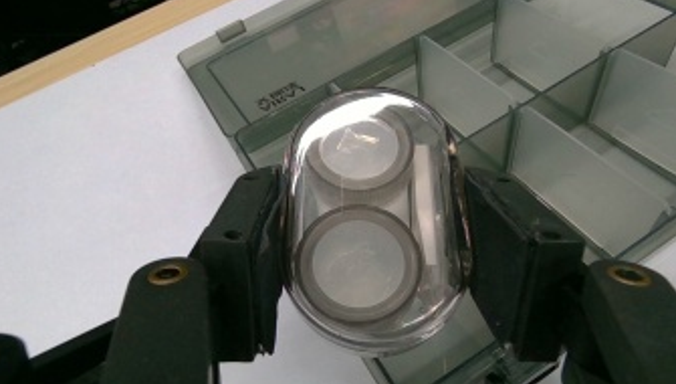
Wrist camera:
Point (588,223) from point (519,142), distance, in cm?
Around 4.0cm
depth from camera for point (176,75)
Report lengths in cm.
Around 29.9cm
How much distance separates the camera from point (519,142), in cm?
Around 17.4cm
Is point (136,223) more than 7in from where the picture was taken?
Yes
